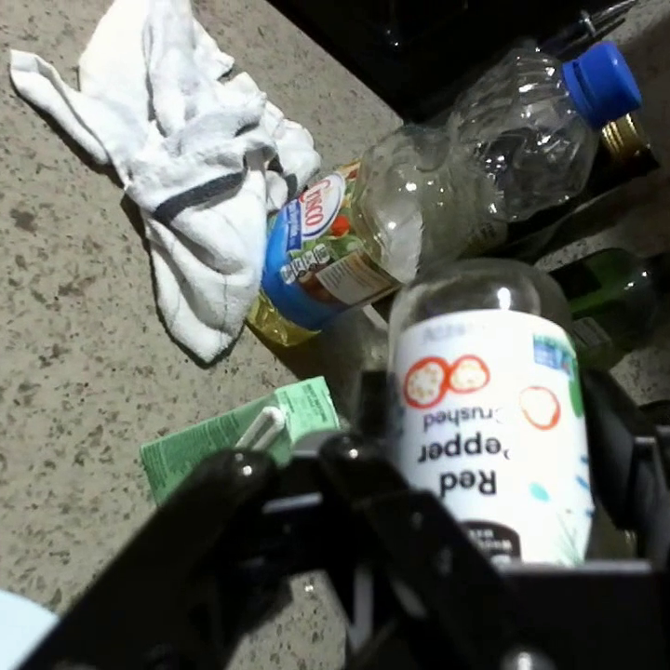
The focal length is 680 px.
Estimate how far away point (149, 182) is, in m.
0.42
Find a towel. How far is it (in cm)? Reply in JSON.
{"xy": [177, 122], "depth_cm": 45.2}
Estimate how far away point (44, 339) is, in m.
0.36
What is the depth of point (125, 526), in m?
0.36
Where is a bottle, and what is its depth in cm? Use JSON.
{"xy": [388, 220], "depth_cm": 41.9}
